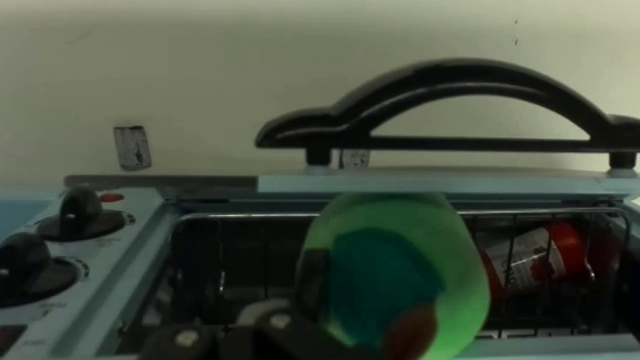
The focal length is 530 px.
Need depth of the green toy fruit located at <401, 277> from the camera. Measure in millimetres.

159 mm

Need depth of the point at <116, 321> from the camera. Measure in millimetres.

183 mm

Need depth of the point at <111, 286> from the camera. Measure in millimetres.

199 mm

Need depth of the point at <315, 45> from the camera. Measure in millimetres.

321 mm

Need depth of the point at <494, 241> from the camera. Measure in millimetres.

313 mm

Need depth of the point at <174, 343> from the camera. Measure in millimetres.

107 mm

